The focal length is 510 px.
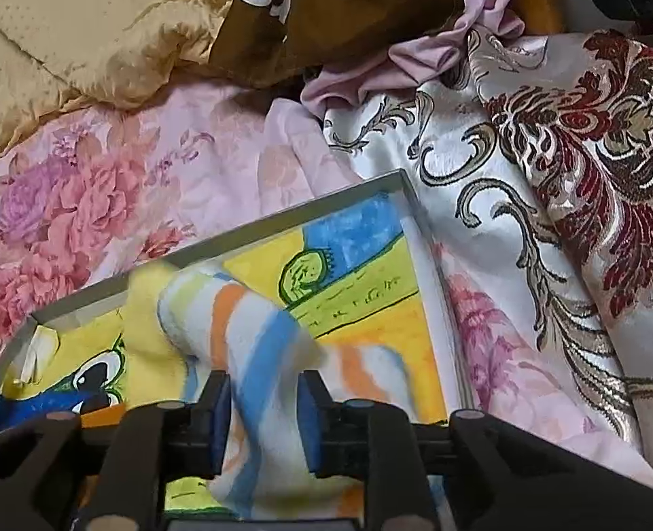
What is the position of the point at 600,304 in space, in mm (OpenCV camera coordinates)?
(109, 15, 178)

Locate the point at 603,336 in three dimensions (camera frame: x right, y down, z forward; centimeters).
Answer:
(11.5, 2.9, 18.5)

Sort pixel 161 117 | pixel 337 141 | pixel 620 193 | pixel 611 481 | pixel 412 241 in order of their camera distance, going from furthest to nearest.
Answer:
1. pixel 161 117
2. pixel 337 141
3. pixel 412 241
4. pixel 620 193
5. pixel 611 481

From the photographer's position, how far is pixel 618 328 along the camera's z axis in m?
0.168

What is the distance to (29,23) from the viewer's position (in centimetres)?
64.9

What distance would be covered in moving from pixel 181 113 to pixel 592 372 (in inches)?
21.28

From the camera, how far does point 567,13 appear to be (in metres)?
0.351

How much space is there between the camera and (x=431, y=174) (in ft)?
1.017

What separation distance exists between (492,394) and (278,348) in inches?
4.01

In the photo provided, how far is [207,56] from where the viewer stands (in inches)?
21.78

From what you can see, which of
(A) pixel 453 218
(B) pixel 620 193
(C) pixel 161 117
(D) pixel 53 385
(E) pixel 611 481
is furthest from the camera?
(C) pixel 161 117

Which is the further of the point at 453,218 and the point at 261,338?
the point at 453,218

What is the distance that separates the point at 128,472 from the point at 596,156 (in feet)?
0.695

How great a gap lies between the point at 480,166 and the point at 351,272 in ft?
0.332

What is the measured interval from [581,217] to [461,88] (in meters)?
0.214

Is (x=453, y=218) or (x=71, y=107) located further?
(x=71, y=107)

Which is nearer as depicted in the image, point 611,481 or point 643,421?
point 611,481

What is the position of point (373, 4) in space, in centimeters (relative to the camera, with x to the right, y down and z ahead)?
(4.3, -20.9, 36.8)

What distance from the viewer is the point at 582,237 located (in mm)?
187

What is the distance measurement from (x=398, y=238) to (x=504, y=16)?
22.4cm

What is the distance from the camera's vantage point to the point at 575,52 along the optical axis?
0.251m

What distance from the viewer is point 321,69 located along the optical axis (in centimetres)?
47.2

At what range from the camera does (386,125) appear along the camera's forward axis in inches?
16.37
